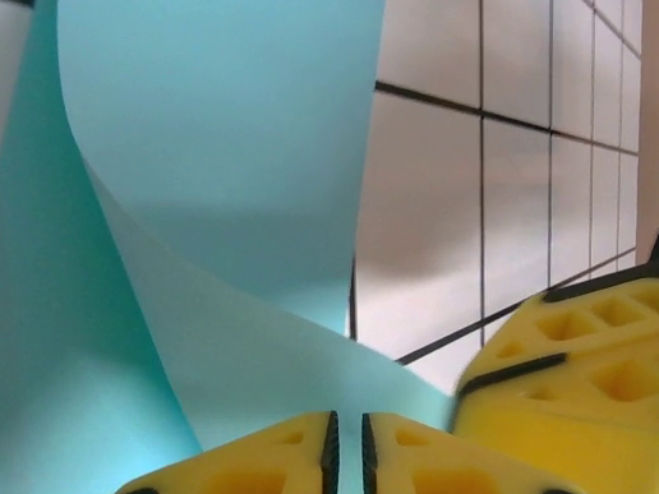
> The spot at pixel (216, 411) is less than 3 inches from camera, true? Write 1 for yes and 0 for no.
0
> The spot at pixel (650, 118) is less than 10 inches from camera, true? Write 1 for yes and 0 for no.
0
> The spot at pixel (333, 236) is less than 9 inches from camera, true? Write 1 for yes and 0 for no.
1
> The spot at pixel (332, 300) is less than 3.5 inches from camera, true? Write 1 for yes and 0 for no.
0
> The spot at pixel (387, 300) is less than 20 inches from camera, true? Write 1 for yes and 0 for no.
1
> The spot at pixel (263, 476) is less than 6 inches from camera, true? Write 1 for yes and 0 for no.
1
